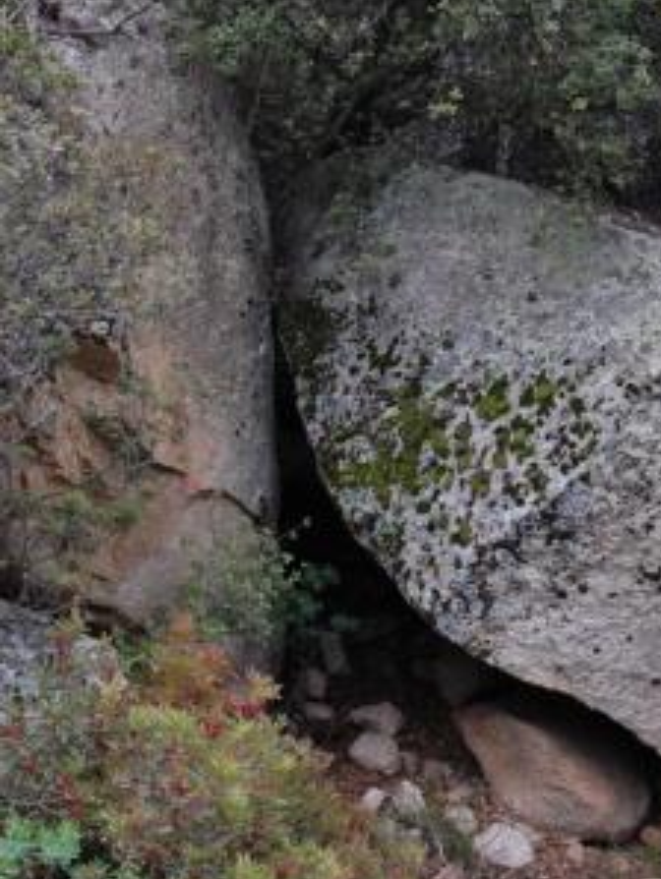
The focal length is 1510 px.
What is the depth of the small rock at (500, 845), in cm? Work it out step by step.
Opposite edges: (473, 845), (535, 845)
Actual span ≈ 30.2 cm
Span in pixels = 535 − 473 = 62 px
Distance from the camera = focal length × actual span ÷ span in pixels = 1510 × 30.2 ÷ 62 = 735.5 cm
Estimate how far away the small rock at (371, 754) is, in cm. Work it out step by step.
Opposite edges: (347, 754), (401, 754)
Actual span ≈ 27.8 cm
Span in pixels = 401 − 347 = 54 px
Distance from the camera = focal length × actual span ÷ span in pixels = 1510 × 27.8 ÷ 54 = 777.4 cm
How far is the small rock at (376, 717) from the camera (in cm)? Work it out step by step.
Opposite edges: (350, 711), (403, 724)
Actual span ≈ 29.6 cm
Span in pixels = √((403 − 350)² + (724 − 711)²) = 55 px
Distance from the camera = focal length × actual span ÷ span in pixels = 1510 × 29.6 ÷ 55 = 812.7 cm
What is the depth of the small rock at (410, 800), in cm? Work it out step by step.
Opposite edges: (407, 779), (407, 821)
Actual span ≈ 21.1 cm
Span in pixels = 821 − 779 = 42 px
Distance from the camera = focal length × actual span ÷ span in pixels = 1510 × 21.1 ÷ 42 = 758.6 cm
